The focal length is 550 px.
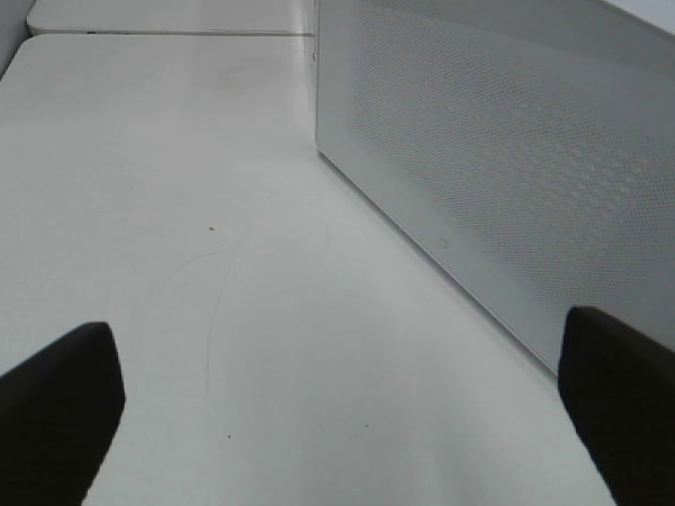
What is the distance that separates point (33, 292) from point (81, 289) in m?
0.036

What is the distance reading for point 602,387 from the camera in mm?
107

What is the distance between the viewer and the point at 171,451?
14.29 inches

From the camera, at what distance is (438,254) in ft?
1.503

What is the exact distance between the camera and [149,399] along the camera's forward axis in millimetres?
385

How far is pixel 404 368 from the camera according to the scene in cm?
40.4

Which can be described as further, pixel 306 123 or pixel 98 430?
pixel 306 123

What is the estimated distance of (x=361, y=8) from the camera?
392 mm

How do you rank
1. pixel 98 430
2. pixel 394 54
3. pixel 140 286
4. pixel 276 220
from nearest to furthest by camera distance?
1. pixel 98 430
2. pixel 394 54
3. pixel 140 286
4. pixel 276 220

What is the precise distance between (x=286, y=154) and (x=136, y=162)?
0.145 meters

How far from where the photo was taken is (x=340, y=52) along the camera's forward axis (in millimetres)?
439

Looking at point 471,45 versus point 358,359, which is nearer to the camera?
point 471,45

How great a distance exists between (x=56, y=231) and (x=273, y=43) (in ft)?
1.194

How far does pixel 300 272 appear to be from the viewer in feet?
1.505

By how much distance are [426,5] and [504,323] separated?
235 mm

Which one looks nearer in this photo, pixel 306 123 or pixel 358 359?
pixel 358 359

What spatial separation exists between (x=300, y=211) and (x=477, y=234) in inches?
6.75

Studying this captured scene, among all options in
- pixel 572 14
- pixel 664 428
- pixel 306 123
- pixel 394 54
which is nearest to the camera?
pixel 664 428

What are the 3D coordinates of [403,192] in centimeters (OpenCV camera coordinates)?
(5.4, -5.0, 45.5)

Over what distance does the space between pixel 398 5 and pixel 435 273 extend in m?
0.211

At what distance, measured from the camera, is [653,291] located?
296mm

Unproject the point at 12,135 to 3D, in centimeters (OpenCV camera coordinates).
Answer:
(-32.9, -12.0, 56.7)

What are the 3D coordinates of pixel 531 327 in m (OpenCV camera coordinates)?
(0.140, 0.054, 0.404)
